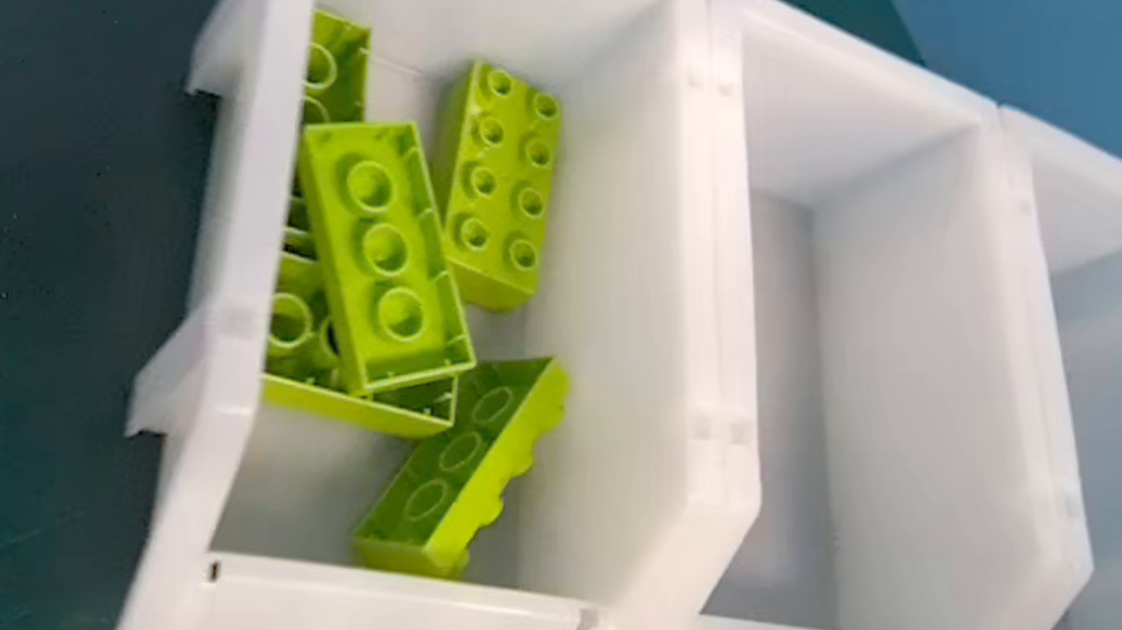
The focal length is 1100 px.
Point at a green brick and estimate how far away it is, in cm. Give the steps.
Position in the image: (504, 117)
Edge pixels: (478, 304), (507, 73)
Span in the image = √((507 − 478)² + (304 − 73)²) = 233 px
Real span ≈ 6.3 cm
Depth = focal length × real span ÷ span in the image = 1100 × 6.3 ÷ 233 = 29.7 cm
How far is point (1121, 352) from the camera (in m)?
0.414
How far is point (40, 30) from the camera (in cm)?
28.7
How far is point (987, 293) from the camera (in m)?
0.333
